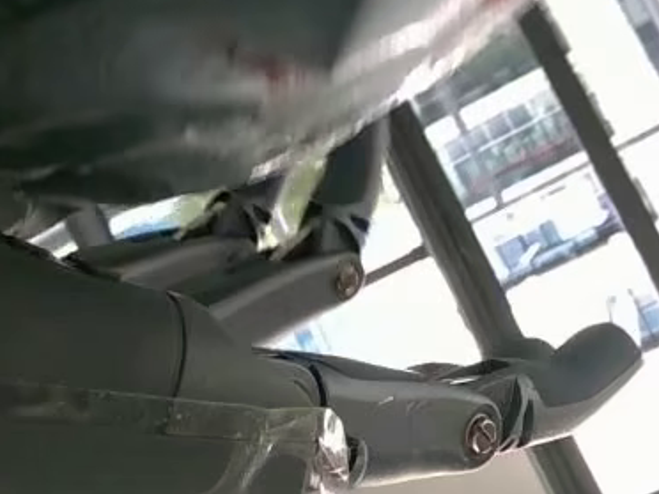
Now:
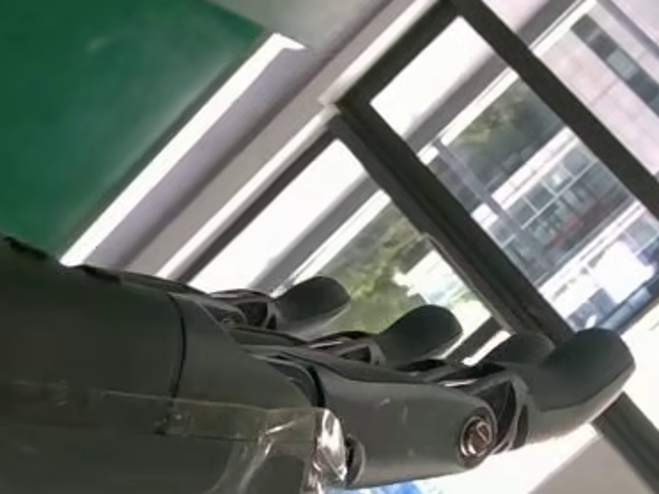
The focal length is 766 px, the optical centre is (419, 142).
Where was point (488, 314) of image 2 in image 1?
[419, 239]
